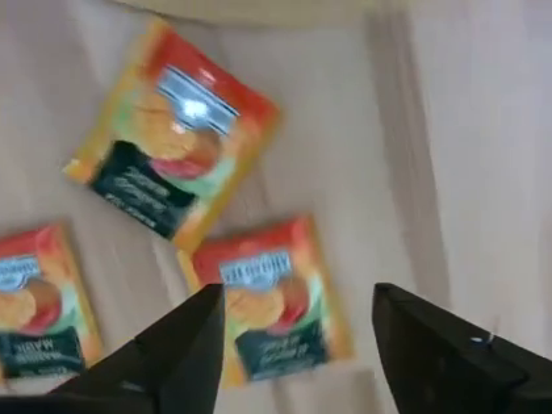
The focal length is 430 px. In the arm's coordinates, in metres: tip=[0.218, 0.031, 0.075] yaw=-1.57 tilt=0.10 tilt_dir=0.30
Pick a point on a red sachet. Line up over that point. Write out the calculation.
Red sachet: at (268, 301)
Where the gripper would land: (296, 224)
Gap right in the image ≈ -0.013 m
Gap up in the image ≈ -0.038 m
Image right, in the arm's axes = (cos(yaw), sin(yaw)) = (cos(-1.57), sin(-1.57)) = (0.001, -1.000)
Image up, in the arm's axes = (-sin(yaw), cos(yaw)) = (1.000, 0.001)
Move = gap right · image right + gap up · image up = -0.013 · (0.001, -1.000) + (-0.038) · (1.000, 0.001) = (-0.038, 0.013) m
Target = tip + move = (0.218, 0.031) + (-0.038, 0.013) = (0.180, 0.044) m
Length of the move = √((-0.038)² + 0.013²) = 0.040 m
Lined up to begin with (within 0.02 m)? 0.040 ≥ 0.02, so no
